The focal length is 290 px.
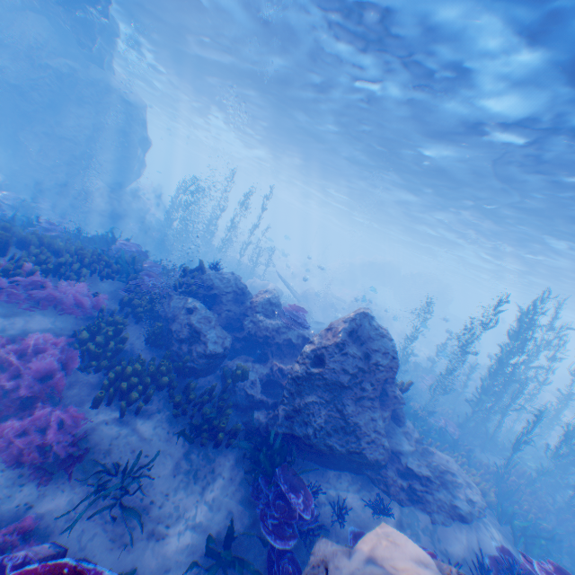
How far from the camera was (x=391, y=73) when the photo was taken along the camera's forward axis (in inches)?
426

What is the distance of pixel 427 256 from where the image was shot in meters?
48.4

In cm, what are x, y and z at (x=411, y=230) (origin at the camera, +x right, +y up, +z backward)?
(1508, 691, -3484)

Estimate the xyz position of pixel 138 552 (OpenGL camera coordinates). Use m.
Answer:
(-2.68, -4.77, -5.18)

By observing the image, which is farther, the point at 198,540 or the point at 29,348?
the point at 29,348

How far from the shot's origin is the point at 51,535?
487 cm

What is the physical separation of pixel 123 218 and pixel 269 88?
1370 centimetres

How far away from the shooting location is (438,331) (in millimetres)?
41312

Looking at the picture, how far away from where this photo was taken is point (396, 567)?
3.74 meters

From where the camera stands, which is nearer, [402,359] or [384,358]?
[384,358]

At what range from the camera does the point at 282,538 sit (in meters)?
5.55

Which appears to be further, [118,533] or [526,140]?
[526,140]

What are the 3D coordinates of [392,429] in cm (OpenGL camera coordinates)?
(321, -437, -882)

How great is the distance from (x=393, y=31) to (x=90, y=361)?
12.8 meters

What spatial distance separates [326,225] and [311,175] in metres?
46.5

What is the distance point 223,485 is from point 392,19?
13491mm

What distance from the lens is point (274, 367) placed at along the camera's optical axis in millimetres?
9250

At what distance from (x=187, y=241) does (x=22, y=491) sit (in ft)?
77.2

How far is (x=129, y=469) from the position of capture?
582 cm

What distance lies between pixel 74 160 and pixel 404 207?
26.5m

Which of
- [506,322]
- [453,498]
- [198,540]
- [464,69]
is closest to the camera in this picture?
[198,540]

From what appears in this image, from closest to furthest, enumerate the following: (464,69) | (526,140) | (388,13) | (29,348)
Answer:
(29,348) → (388,13) → (464,69) → (526,140)

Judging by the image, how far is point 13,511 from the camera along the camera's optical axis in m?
4.86
